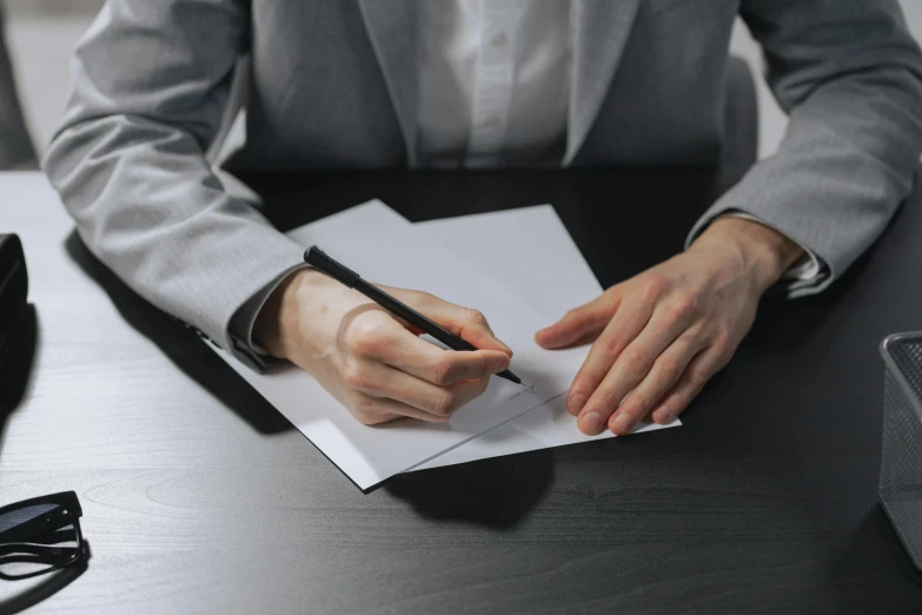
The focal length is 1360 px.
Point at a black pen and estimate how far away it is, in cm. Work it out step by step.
Position in the image: (391, 302)
Opposite edges: (304, 252), (521, 382)
Apparent size = √((521 − 304)² + (382 − 252)²) = 253 px
True size ≈ 13.3 cm
Depth = focal length × true size ÷ apparent size = 1360 × 13.3 ÷ 253 = 71.5 cm
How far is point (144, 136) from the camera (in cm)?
83.5
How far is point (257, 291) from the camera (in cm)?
75.3
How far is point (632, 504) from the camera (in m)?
0.66
